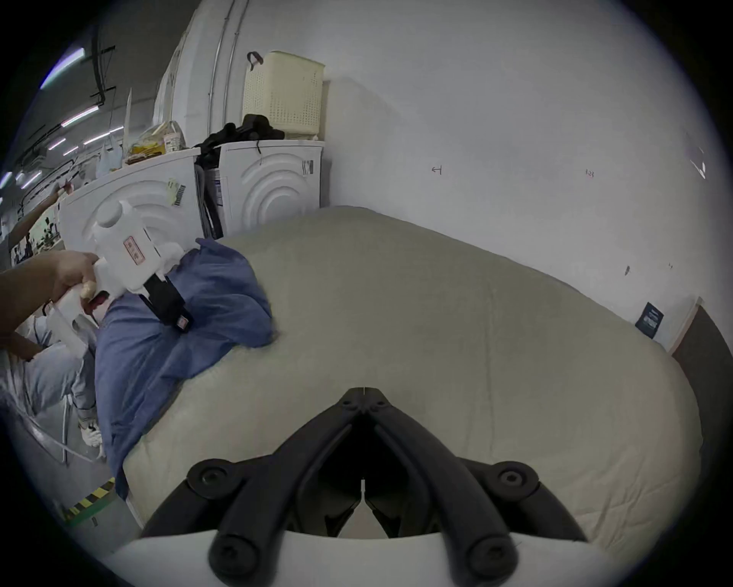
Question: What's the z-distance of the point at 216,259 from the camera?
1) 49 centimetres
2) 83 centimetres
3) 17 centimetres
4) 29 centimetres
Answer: 1

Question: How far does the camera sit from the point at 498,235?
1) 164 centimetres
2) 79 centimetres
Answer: 2

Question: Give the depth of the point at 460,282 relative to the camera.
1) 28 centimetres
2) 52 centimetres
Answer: 2

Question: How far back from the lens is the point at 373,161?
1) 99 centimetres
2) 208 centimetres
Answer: 1

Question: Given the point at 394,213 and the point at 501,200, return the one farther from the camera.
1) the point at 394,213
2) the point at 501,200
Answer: 1

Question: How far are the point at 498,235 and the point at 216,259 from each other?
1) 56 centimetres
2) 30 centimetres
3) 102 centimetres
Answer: 3

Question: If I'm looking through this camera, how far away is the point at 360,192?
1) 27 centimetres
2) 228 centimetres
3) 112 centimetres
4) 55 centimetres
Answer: 3

